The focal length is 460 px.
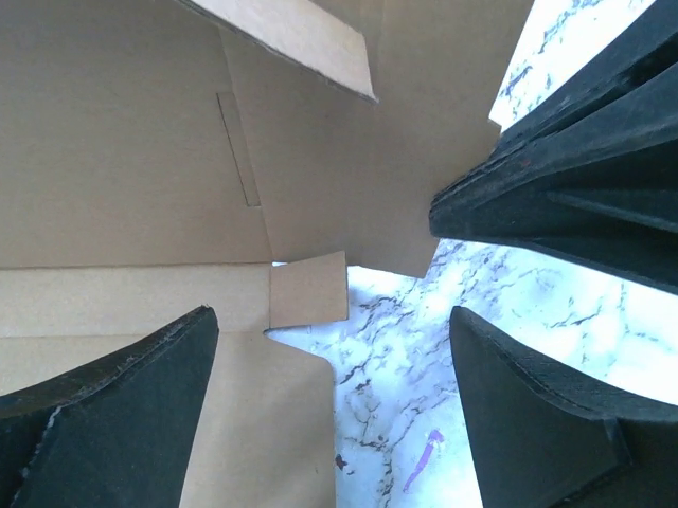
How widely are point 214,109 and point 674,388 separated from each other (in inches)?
8.55

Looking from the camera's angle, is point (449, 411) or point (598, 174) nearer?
point (598, 174)

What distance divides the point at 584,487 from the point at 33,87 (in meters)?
0.141

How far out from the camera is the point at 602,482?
0.059 meters

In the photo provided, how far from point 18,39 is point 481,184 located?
0.114m

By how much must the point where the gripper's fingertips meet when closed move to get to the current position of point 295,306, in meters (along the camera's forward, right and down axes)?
(0.041, -0.016, 0.001)

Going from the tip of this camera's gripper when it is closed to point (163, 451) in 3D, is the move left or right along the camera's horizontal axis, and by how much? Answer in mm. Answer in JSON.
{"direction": "left", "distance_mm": 39}

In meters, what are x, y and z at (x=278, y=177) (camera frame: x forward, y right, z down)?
(0.143, -0.019, -0.024)

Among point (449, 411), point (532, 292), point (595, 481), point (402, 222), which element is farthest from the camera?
point (532, 292)

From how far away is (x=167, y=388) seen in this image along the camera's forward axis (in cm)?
11.0

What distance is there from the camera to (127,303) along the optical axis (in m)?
0.193

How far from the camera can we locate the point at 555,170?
10.4 centimetres

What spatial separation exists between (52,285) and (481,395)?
0.580 feet

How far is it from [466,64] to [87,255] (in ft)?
0.530

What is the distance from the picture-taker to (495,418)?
0.101m

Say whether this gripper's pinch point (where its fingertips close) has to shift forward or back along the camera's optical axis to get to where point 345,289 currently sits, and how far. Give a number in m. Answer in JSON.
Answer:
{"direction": "forward", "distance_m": 0.033}

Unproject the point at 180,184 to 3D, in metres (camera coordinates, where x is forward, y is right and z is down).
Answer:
(0.147, -0.050, -0.022)

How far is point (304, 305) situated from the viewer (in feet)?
0.618

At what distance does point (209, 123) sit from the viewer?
0.124 meters

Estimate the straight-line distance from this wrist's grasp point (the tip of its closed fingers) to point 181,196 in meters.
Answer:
0.063

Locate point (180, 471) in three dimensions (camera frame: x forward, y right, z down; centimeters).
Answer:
(11.7, -4.1, 5.6)

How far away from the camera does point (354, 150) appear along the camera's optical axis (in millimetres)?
128

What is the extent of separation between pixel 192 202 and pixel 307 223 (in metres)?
0.040

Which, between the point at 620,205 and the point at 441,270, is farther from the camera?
the point at 441,270

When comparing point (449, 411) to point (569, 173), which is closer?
point (569, 173)

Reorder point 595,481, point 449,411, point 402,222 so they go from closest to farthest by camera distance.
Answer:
point 595,481
point 402,222
point 449,411

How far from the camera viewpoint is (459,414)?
18.5 cm
